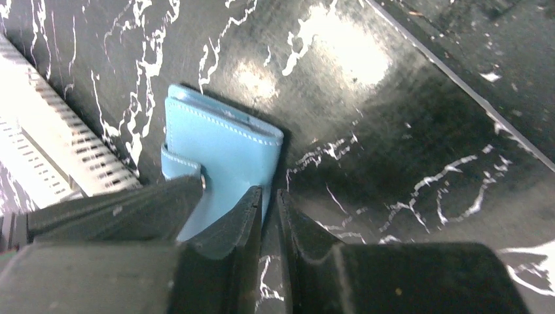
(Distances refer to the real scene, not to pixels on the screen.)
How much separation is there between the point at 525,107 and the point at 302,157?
91 millimetres

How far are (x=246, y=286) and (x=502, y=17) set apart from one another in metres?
0.13

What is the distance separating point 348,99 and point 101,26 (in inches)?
7.05

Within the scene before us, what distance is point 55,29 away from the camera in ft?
0.74

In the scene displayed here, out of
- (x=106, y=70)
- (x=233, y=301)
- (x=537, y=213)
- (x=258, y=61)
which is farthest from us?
(x=106, y=70)

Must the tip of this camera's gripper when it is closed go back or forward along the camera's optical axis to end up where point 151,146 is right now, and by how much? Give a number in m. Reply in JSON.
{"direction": "forward", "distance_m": 0.062}

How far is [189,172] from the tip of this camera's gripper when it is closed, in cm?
5.2

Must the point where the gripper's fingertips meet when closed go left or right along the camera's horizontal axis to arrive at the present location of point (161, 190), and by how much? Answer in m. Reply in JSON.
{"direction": "left", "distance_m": 0.057}

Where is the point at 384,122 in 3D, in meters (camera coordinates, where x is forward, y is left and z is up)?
(0.117, -0.047, 0.016)

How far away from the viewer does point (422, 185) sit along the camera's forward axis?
4.66 inches

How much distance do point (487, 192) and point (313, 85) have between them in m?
0.08

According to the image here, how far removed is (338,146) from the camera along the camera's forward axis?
13.2 centimetres

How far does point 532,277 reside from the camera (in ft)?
0.36

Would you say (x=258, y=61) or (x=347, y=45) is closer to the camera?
(x=347, y=45)

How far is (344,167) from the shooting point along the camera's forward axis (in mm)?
134

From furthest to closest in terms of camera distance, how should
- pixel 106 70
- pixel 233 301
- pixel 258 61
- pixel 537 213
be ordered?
1. pixel 106 70
2. pixel 258 61
3. pixel 537 213
4. pixel 233 301

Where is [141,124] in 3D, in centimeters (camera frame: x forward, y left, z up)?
(20.9, 9.7, 2.6)

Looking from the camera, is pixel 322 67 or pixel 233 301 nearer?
pixel 233 301

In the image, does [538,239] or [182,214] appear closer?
[538,239]

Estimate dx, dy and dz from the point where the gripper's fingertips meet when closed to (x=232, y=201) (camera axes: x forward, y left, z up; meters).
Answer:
(0.015, 0.021, -0.006)

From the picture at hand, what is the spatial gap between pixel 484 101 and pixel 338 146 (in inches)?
2.26

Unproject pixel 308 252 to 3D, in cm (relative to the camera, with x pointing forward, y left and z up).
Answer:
(6.7, -0.9, -2.2)

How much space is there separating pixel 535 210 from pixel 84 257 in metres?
0.14

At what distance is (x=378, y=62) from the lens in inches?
4.35

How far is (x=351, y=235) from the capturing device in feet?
0.48

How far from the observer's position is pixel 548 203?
0.10 m

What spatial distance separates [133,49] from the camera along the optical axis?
18.3cm
